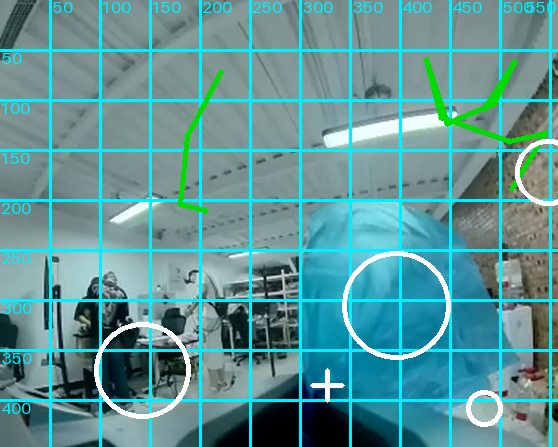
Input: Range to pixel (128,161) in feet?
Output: Depth: 7.9 ft.
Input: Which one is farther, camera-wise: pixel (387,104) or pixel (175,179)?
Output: Pixel (175,179), I'd say.
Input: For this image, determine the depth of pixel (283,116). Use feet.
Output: Looks like 6.9 ft.
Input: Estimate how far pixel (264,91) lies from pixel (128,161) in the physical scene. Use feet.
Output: It comes to 5.8 ft.
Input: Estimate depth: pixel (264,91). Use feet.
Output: 6.0 ft from the camera.
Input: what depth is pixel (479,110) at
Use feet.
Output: Estimated at 5.5 ft.
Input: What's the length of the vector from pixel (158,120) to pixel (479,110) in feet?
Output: About 10.4 ft apart.
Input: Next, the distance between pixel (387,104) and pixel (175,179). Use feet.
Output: approx 8.7 ft
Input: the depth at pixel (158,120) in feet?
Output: It's 6.5 ft away.
